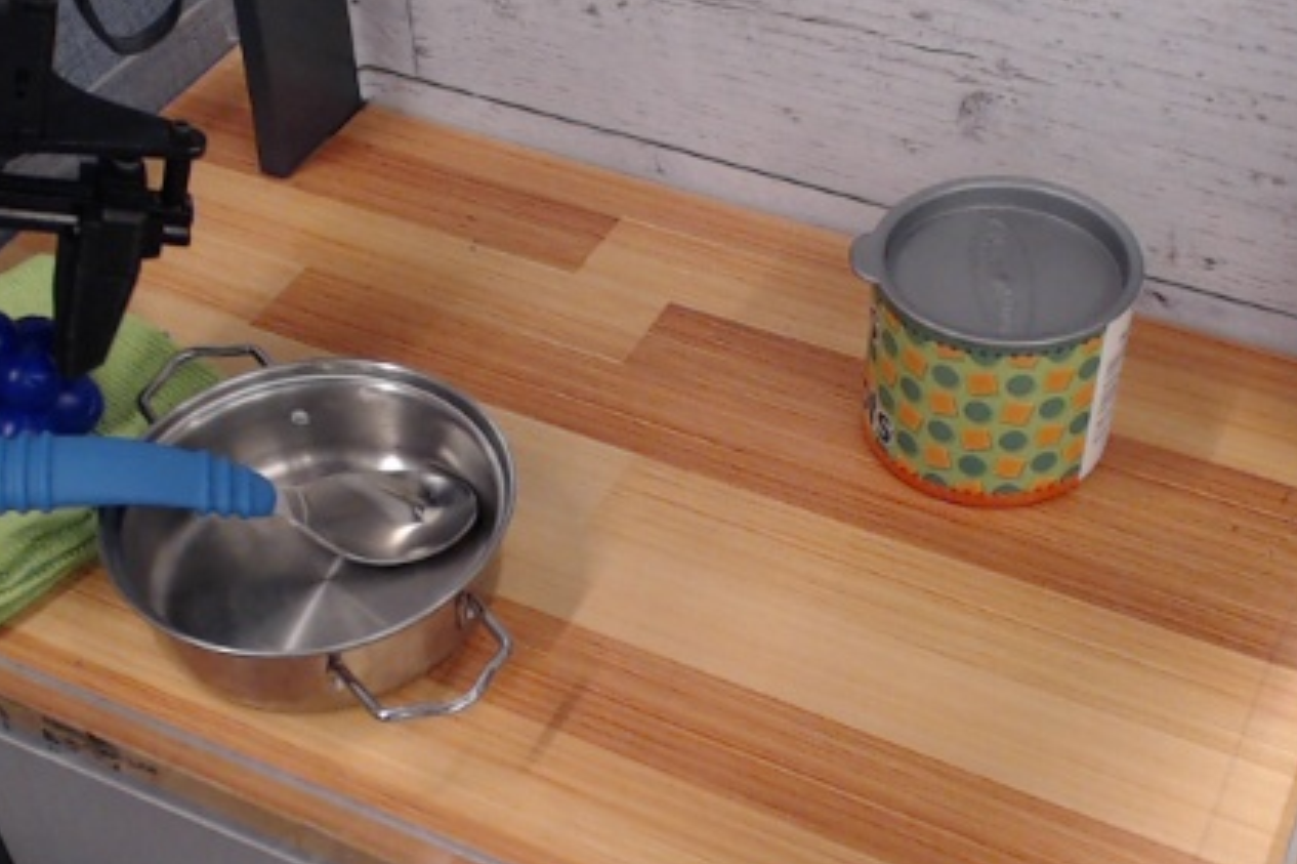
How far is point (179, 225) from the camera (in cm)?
46.1
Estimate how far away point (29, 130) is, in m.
0.43
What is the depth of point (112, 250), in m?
0.45
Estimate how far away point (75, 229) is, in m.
0.45
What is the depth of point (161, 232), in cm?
46.1
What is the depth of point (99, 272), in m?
0.45
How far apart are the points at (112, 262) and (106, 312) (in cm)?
1.4
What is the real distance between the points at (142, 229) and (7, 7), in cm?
6.1
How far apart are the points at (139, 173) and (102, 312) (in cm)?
3.5
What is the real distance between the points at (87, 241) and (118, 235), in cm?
0.7
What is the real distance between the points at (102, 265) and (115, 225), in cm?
1.2
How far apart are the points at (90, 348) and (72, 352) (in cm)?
0.5
